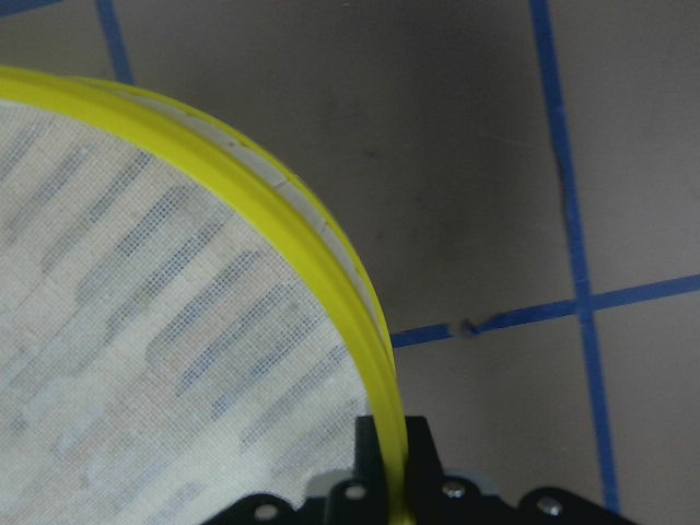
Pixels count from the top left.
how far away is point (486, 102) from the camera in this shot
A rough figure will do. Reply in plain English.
Estimated at 29 cm.
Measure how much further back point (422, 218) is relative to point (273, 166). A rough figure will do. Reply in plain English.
17 cm, approximately.
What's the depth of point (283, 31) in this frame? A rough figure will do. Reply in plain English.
Point (283, 31) sits about 28 cm away.
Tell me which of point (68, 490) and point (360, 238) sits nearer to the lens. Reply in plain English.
Going with point (68, 490).
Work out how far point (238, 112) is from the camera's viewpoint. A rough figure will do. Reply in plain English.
I'd estimate 29 cm.
